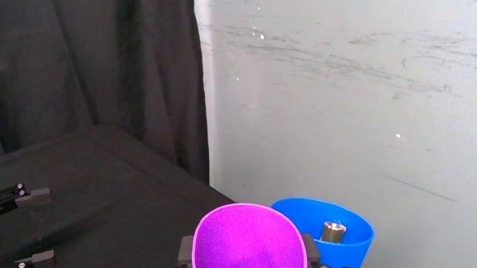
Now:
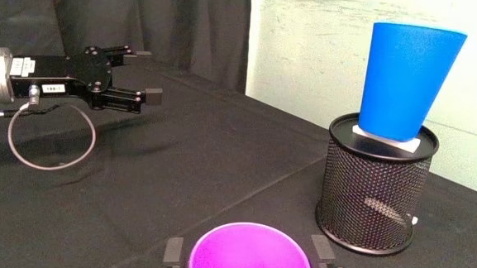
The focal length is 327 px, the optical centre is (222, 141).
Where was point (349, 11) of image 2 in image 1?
[300, 61]
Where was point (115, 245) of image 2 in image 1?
out of view
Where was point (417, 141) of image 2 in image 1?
out of view
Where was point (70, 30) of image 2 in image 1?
[0, 109]
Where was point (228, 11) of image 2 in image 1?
[177, 61]
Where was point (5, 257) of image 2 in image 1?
out of view
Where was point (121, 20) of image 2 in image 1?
[59, 88]
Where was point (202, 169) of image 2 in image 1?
out of view
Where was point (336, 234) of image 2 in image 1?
out of view
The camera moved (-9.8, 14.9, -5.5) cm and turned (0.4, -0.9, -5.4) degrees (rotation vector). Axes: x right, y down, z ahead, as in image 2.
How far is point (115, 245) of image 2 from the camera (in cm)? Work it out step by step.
Match in image 1: out of view, so can't triangulate
Depth by eye ≈ 28.6 cm
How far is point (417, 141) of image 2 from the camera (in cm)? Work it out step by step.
Match in image 1: out of view, so can't triangulate
Depth by eye ≈ 25.6 cm
